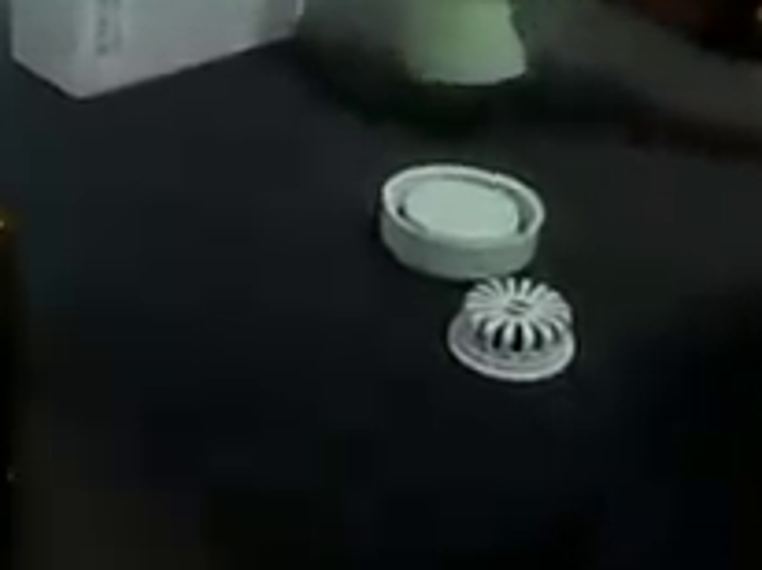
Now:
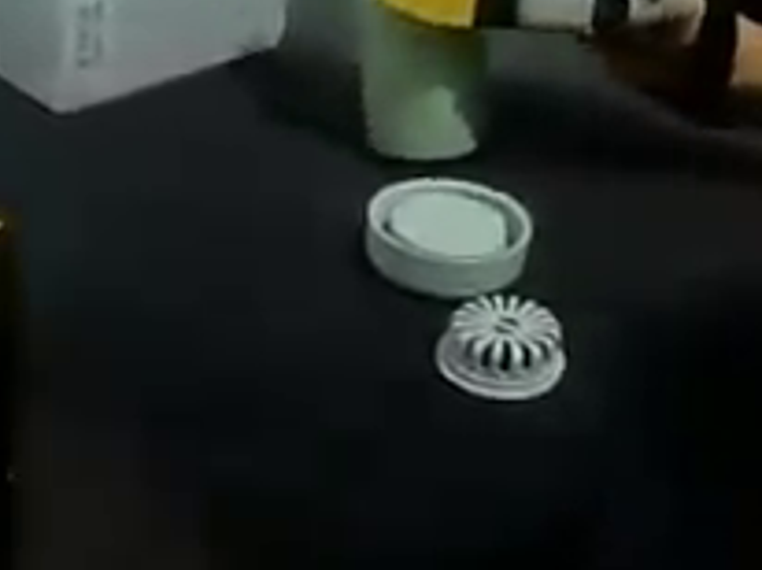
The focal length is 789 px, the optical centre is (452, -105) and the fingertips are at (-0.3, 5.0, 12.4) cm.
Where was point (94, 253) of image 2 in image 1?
[100, 247]
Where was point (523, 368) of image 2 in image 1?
[534, 349]
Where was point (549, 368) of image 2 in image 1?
[559, 350]
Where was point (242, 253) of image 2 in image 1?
[262, 235]
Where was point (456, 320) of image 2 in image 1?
[469, 302]
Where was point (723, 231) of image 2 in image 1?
[732, 219]
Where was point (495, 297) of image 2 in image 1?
[507, 280]
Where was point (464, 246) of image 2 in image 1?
[477, 230]
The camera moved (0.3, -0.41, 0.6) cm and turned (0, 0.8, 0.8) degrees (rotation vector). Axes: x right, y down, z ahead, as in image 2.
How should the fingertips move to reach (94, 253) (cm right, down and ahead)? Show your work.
Same point in image 1: (100, 247)
Lens distortion: too large to triangulate
Depth: about 24.2 cm
Right of the camera: about -12.9 cm
Down from the camera: about 12.9 cm
From the fingertips = (right, down, depth) - fingertips = (-12.9, 12.9, 24.2) - (-0.3, 5.0, 12.4) = (-12.6, 7.9, 11.8) cm
Would closing now pinch that exact spot? no
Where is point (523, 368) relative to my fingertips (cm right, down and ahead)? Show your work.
Same point in image 1: (534, 349)
Lens distortion: too large to triangulate
Depth: about 20.8 cm
Right of the camera: about 2.1 cm
Down from the camera: about 14.3 cm
From the fingertips = (right, down, depth) - fingertips = (2.1, 14.3, 20.8) - (-0.3, 5.0, 12.4) = (2.4, 9.3, 8.4) cm
Would closing now pinch that exact spot? no
